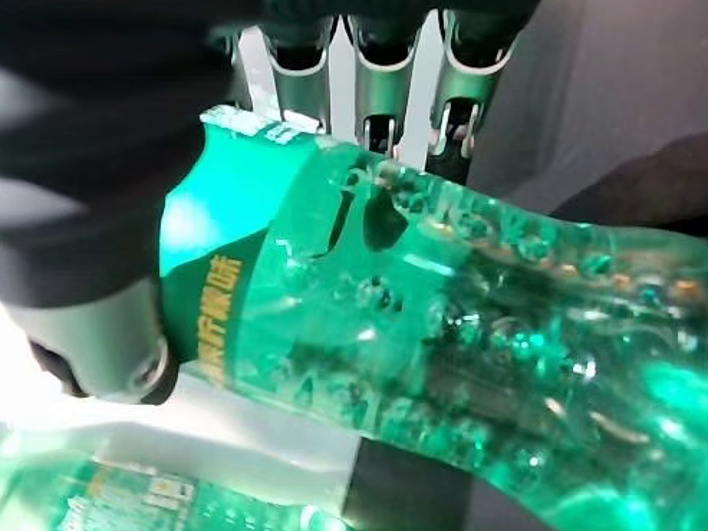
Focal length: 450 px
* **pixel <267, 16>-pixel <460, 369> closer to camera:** Pixel <267, 16>.
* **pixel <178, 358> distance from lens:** 4.2 in.
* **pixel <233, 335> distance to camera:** 4.0 in.
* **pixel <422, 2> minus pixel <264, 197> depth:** -1.3 in.
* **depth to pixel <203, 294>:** 4.0 in.
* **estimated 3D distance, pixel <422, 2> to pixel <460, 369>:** 2.7 in.
